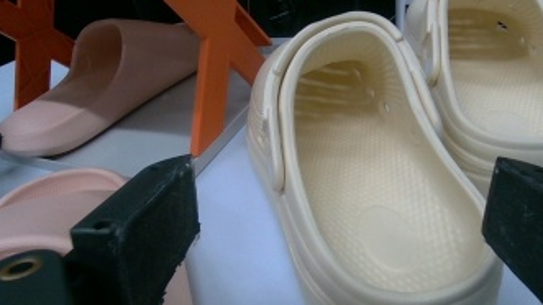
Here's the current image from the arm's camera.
Roughly how long would you say the long pink foam slide sandal at <135, 56> is, in cm? Round it. Number only. 21
Estimate how far the long pink foam slide sandal at <135, 56> lies from the orange support at <23, 20> in the physical scene. Use cm. Round it. Number only. 12
